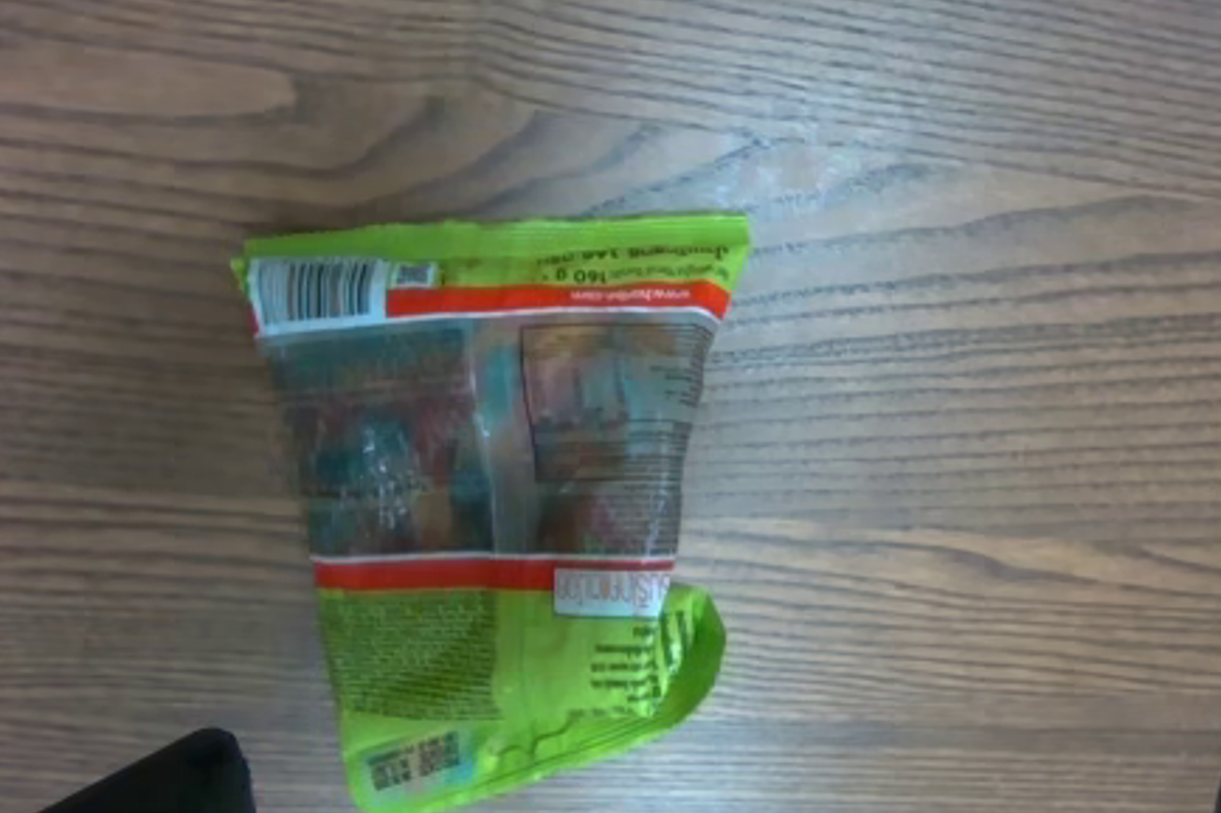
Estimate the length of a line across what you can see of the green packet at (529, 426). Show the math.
Real span: about 15.4 cm
Edge pixels: (485, 226), (603, 759)
Apparent span = sqrt((603 - 485)^2 + (759 - 226)^2) = 546 px
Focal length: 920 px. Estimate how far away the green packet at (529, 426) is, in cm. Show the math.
Depth = focal length * real span / apparent span = 920 * 15.4 / 546 = 25.9 cm
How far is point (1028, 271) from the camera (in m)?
0.30
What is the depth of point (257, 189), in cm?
25.9
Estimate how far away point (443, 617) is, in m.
0.26
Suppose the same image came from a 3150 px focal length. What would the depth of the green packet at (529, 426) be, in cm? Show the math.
Depth = focal length * real span / apparent span = 3150 * 15.4 / 546 = 88.8 cm
